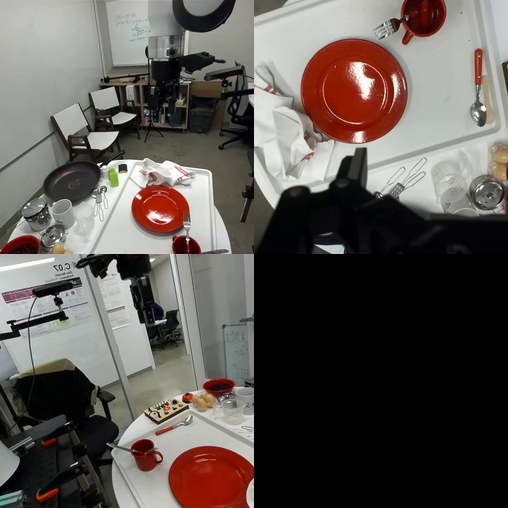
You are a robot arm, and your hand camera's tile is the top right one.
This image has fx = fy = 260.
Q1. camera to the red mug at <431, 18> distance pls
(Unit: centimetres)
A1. Maybe 55.4 centimetres.

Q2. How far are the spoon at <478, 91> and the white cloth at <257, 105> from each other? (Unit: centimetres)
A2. Straight line: 53.4 centimetres.

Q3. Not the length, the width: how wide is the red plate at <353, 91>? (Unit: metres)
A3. The red plate at <353, 91>: about 0.254 metres.

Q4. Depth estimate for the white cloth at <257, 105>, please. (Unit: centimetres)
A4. I'd estimate 60.6 centimetres.

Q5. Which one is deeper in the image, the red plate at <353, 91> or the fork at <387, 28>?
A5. Looks like the red plate.

